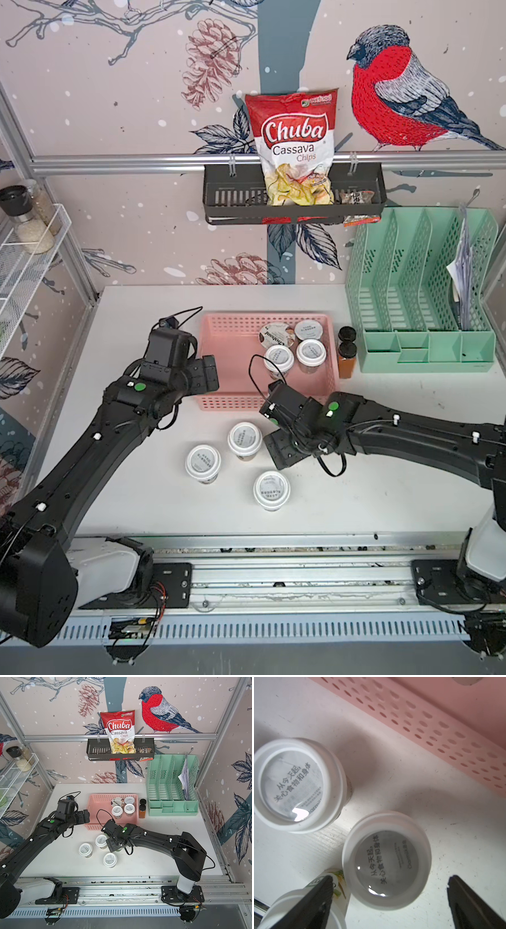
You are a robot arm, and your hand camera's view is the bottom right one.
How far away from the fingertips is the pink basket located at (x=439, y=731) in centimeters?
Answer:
11.6
